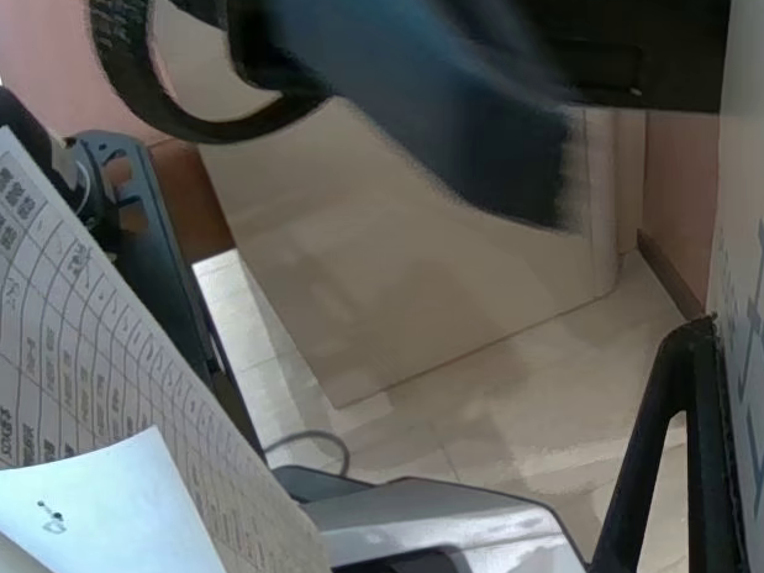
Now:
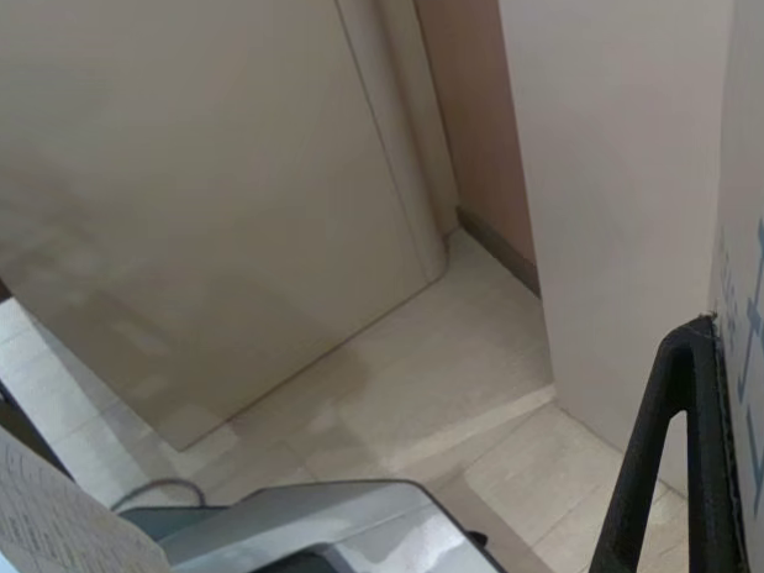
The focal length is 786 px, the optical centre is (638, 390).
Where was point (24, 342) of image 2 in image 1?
[229, 275]
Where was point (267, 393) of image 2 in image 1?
[426, 372]
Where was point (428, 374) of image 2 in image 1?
[576, 388]
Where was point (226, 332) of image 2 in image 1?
[405, 311]
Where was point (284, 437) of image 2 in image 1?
[432, 418]
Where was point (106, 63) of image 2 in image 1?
hidden
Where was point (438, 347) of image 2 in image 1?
[591, 364]
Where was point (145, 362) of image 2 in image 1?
[329, 324]
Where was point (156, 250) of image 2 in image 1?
[364, 227]
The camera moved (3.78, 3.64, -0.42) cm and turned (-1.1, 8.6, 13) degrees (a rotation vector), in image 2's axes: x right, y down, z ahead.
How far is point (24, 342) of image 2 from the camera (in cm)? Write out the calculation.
Match in image 1: (229, 275)
Lens distortion: too large to triangulate
Depth by eye ≈ 109.0 cm
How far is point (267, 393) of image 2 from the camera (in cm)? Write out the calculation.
Match in image 1: (426, 372)
Lens distortion: small
Corrected for the turn = (426, 372) rotated by (1.1, -8.6, -13) degrees = (294, 420)
Shift in x = 294 - 267 = 27 px
Pixels from centre = 294 - 638 = -344 px
Depth = (focal length · move right - pixels from centre · move ahead) / shift = (786 · 3.78 - (-344) · (-0.42)) / 27 = (2971.08 - 144.48) / 27 = 2826.6 / 27 = 104.7 cm
